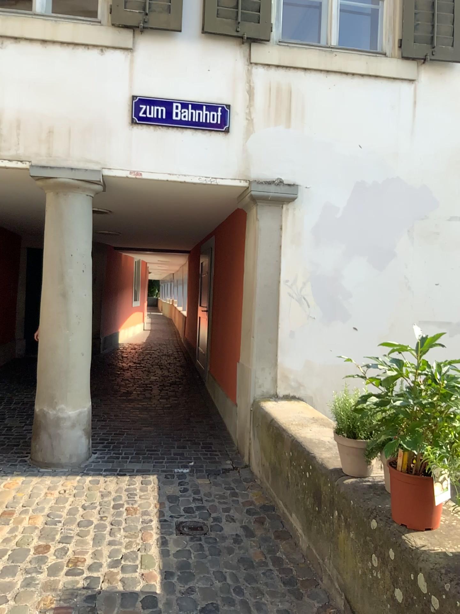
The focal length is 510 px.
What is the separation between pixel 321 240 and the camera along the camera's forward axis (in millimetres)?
4168

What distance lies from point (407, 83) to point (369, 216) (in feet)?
3.77

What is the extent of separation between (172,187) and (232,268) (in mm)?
1115

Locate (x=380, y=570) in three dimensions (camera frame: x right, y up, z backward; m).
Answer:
(0.57, -1.01, -1.95)

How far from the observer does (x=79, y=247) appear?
12.7 feet

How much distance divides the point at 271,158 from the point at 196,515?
2.69m

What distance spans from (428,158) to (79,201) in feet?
9.46

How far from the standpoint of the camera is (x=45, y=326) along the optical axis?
3.86 m

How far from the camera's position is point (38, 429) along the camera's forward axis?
3.92 meters

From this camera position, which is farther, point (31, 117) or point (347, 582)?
point (31, 117)

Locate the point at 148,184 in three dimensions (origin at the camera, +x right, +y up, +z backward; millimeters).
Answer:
(-667, 973, -4141)

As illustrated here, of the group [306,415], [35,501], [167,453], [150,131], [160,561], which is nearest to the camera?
[160,561]

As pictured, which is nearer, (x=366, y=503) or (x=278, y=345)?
(x=366, y=503)

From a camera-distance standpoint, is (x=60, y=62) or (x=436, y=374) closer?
(x=436, y=374)

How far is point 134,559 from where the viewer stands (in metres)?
2.65

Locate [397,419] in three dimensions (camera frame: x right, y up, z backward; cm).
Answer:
(63, -43, -195)

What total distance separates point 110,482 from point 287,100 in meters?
3.20

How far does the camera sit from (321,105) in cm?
414

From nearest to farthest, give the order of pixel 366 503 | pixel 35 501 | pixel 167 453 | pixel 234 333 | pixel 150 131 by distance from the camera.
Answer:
pixel 366 503 < pixel 35 501 < pixel 150 131 < pixel 167 453 < pixel 234 333

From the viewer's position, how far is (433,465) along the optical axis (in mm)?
1680

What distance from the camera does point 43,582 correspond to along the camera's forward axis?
7.91ft

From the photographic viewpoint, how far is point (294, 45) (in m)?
4.14

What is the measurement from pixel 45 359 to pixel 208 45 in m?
2.73
